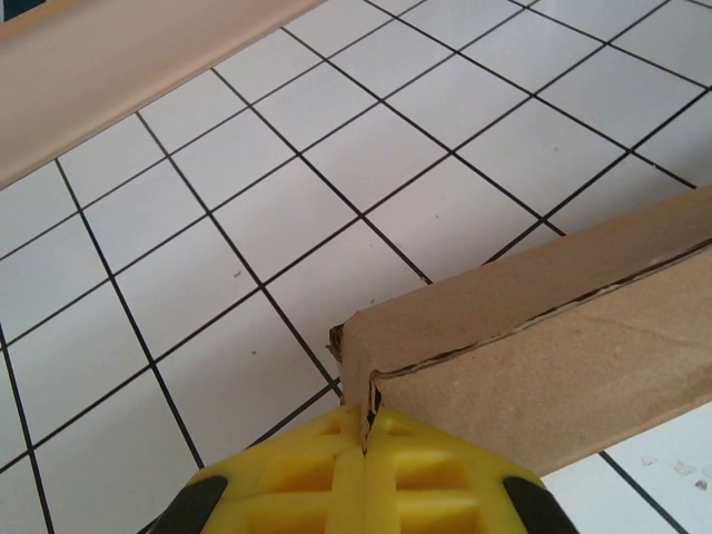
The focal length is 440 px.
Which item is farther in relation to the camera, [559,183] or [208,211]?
[208,211]

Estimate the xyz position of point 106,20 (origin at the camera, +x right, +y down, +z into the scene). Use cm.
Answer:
(-25.9, -26.1, 45.6)

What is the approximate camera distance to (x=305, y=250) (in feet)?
1.173

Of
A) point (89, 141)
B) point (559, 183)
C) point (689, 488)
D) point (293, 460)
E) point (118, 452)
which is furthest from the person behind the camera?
point (89, 141)

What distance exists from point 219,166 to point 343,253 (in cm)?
16.8

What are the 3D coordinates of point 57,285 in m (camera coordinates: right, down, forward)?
(-0.262, 0.014, 0.385)

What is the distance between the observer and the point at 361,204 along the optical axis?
37.2cm

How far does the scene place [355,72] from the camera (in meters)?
0.462

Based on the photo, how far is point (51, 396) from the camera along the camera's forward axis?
33.0 cm

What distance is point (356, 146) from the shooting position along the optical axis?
40.7cm

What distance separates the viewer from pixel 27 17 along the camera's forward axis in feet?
1.377

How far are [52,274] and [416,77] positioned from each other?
39.2 centimetres

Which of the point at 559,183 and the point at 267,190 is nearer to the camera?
the point at 559,183

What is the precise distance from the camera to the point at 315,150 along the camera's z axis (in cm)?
41.4

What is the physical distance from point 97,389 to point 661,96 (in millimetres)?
518

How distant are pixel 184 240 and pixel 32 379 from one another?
0.158 metres

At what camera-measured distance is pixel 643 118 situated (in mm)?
367

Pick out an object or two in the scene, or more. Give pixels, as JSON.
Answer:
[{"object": "box", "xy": [534, 333]}]
